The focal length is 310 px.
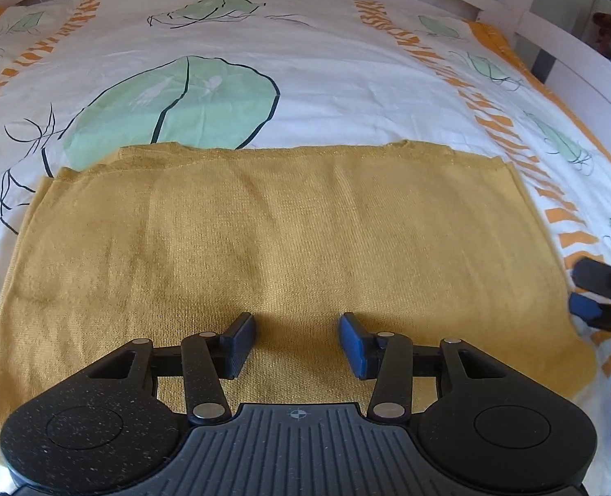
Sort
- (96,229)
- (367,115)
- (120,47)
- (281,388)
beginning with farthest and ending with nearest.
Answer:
(120,47), (367,115), (96,229), (281,388)

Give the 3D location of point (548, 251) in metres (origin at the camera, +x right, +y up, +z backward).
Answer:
(0.209, -0.002, -0.200)

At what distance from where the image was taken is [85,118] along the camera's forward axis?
0.789 ft

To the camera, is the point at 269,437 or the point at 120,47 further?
the point at 120,47

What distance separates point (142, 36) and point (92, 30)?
0.224 meters

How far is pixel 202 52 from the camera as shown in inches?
13.61

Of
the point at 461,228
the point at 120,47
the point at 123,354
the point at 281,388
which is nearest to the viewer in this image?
the point at 123,354

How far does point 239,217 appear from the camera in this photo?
0.579ft

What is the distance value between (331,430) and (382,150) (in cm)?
22.7

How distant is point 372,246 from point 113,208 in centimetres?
16.7

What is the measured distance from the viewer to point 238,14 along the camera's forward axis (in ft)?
1.570

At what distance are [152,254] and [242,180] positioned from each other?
0.077 m

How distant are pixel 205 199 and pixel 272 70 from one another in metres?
0.229

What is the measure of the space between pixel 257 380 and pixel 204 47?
1.459 feet

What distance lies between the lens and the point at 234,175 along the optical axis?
199mm

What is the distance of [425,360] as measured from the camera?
0.090m

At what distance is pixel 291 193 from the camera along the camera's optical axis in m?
0.192

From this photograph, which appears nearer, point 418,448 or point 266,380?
point 418,448

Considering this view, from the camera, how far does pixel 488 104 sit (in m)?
0.390

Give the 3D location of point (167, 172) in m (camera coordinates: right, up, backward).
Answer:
(-0.097, 0.054, -0.195)

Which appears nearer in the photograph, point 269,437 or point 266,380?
point 269,437

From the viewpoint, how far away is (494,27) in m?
0.707

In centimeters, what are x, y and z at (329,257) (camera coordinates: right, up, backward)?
(1.3, -0.5, -16.8)
